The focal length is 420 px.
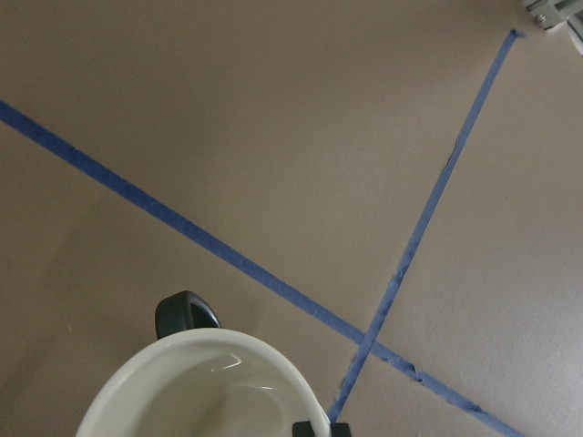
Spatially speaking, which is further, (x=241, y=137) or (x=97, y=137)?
(x=241, y=137)

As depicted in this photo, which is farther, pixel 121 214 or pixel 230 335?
pixel 121 214

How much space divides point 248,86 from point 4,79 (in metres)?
0.147

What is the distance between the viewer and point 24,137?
0.798 feet

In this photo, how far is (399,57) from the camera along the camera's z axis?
35.6 cm

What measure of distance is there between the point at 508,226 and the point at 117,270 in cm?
33.6

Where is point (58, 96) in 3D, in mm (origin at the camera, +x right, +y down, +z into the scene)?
(-139, -74, 252)

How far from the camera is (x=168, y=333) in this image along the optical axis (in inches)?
7.23

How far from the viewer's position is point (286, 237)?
0.303 metres

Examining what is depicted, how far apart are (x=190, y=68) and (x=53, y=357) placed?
19.8 cm

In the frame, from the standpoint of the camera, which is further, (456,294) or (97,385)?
(456,294)

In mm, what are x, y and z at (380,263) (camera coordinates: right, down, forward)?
(70, 34, 333)

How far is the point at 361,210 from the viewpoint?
0.329 metres

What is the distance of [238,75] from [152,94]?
61 millimetres

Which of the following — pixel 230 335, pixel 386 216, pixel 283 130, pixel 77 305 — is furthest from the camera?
pixel 386 216

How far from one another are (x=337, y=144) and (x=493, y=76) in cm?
18.8

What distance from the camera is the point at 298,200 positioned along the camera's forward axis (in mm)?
309

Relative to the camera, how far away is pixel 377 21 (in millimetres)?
349

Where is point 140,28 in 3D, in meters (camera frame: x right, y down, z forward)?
(-0.098, -0.124, 0.274)

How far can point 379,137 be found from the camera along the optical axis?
1.121ft

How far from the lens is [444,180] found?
0.365 meters

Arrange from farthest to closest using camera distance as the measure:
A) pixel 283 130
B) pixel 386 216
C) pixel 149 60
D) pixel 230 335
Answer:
pixel 386 216, pixel 283 130, pixel 149 60, pixel 230 335

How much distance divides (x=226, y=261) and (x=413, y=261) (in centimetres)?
15.6
